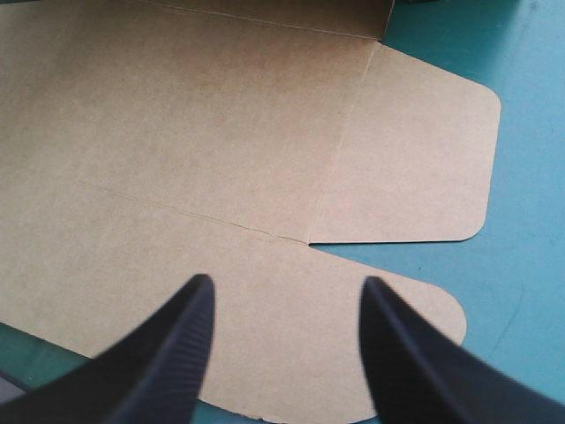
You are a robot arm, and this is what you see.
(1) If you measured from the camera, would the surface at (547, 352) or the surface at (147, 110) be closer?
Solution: The surface at (547, 352)
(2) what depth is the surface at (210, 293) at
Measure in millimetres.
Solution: 117 millimetres
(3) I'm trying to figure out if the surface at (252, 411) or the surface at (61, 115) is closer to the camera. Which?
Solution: The surface at (252, 411)
